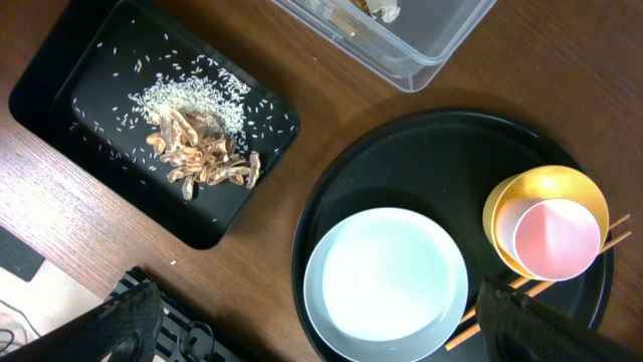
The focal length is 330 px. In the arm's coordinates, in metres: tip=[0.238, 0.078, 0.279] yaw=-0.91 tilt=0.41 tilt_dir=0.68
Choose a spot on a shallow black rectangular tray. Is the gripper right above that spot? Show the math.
Shallow black rectangular tray: pixel (111, 33)
Where the gripper would land: (324, 198)
Gap right in the picture ≈ -0.248 m
Gap up in the picture ≈ 0.189 m
Picture right, in the arm's axes = (cos(yaw), sin(yaw)) = (cos(-0.91), sin(-0.91)) = (0.614, -0.790)
Picture up, in the arm's axes = (-sin(yaw), cos(yaw)) = (0.790, 0.614)
Move = gap right * picture right + gap up * picture up = -0.248 * (0.614, -0.790) + 0.189 * (0.790, 0.614) = (-0.003, 0.312) m
Goal = tip + move = (0.238, 0.078) + (-0.003, 0.312) = (0.235, 0.390) m
Distance to move = sqrt((-0.003)^2 + 0.312^2) = 0.312 m
Lined up (within 0.02 m)? 0.312 >= 0.02, so no
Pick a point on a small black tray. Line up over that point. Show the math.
Small black tray: pixel (427, 165)
Where the gripper would land: (324, 198)
Gap right in the picture ≈ 0.121 m
Gap up in the picture ≈ 0.040 m
Picture right, in the arm's axes = (cos(yaw), sin(yaw)) = (cos(-0.91), sin(-0.91)) = (0.614, -0.790)
Picture up, in the arm's axes = (-sin(yaw), cos(yaw)) = (0.790, 0.614)
Move = gap right * picture right + gap up * picture up = 0.121 * (0.614, -0.790) + 0.040 * (0.790, 0.614) = (0.106, -0.071) m
Goal = tip + move = (0.238, 0.078) + (0.106, -0.071) = (0.344, 0.007) m
Distance to move = sqrt(0.106^2 + (-0.071)^2) = 0.128 m
Lined up before the move (within 0.02 m)? 0.128 >= 0.02, so no
